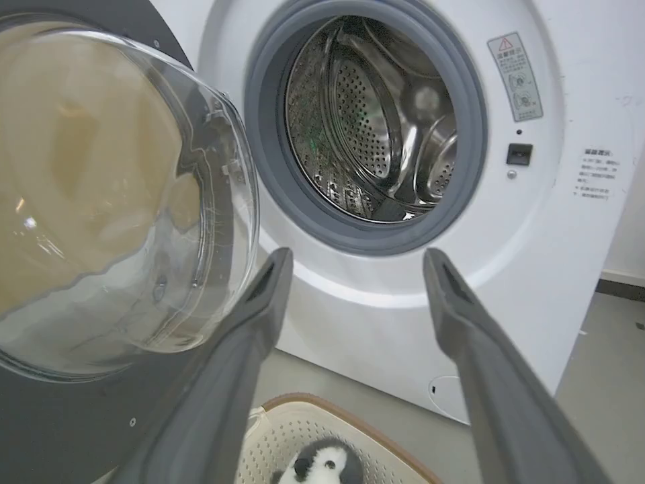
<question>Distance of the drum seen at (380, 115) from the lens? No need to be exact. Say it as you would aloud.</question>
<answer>thirty inches</answer>
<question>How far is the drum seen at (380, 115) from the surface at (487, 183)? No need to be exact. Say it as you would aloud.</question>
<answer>nineteen inches</answer>
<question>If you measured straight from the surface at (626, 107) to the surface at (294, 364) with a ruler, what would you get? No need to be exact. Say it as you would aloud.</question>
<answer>twenty-seven inches</answer>
